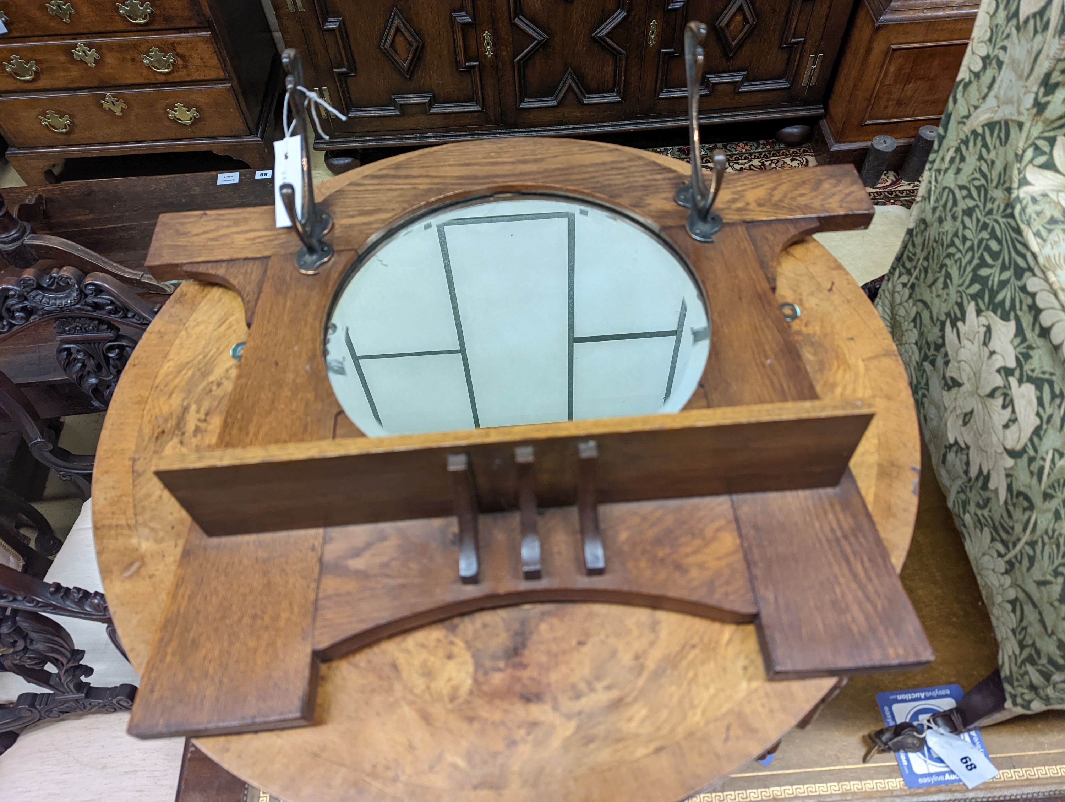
**Question:** What distance separates the auction tag with number 68 located at (961, 756) from the camera, in inches? Return JSON.
**Answer:** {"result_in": 38.1}

**Question:** Estimate how far from the lens the point at (374, 285) is. Give it in inches. Return JSON.
**Answer:** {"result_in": 35.1}

**Question:** The point at (786, 550) is how far from the camera, in inches? Return JSON.
**Answer:** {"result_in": 27.2}

